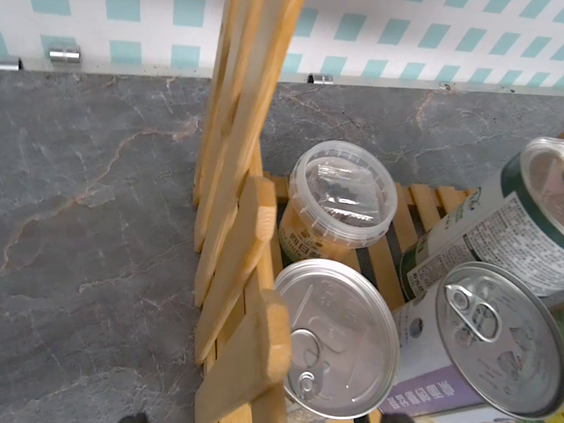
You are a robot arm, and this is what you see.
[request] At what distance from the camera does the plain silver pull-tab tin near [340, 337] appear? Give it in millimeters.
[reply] around 185 mm
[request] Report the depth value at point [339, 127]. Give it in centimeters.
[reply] around 39.8 cm
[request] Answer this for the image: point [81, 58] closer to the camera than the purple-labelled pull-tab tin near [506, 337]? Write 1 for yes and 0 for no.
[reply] 0
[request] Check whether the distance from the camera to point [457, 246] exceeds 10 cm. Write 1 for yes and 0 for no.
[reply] 1
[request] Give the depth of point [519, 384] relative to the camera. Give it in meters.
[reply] around 0.185 m
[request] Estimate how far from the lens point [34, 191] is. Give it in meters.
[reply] around 0.259 m
